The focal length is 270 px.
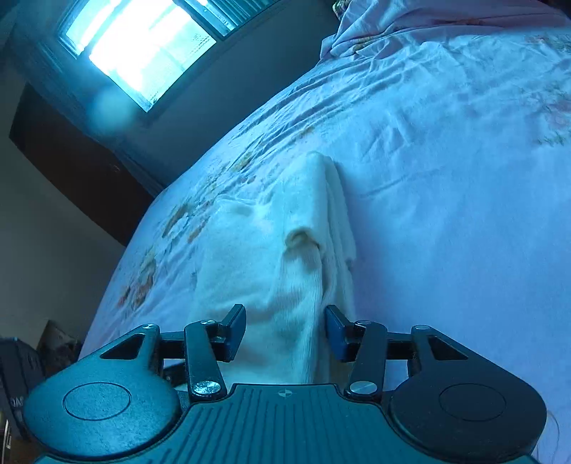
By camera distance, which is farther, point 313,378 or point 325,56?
point 325,56

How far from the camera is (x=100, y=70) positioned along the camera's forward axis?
138.3 cm

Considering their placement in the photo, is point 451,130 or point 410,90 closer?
point 451,130

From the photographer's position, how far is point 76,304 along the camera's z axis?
186.5 centimetres

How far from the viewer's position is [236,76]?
151.7 centimetres

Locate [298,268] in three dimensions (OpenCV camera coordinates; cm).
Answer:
(0.9, 1.4, 16.8)

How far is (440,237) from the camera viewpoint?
162 mm

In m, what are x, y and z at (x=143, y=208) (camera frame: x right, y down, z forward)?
(-1.287, -0.346, 2.168)

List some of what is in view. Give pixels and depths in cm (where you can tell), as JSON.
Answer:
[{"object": "dark cabinet", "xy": [79, 168], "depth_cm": 186.6}, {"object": "grey wall", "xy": [232, 82], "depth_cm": 153.9}, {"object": "bright window", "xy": [143, 46]}]

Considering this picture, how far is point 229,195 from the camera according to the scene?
50.0 cm

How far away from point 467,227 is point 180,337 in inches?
7.12

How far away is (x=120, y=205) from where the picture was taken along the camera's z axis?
2168 millimetres

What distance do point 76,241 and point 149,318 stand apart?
252.1 centimetres

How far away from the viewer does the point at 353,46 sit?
0.606 metres

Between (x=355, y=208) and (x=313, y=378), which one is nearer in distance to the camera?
(x=313, y=378)

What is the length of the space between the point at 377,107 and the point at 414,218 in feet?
0.747

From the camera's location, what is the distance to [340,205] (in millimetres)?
239

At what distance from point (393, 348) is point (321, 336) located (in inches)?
2.30
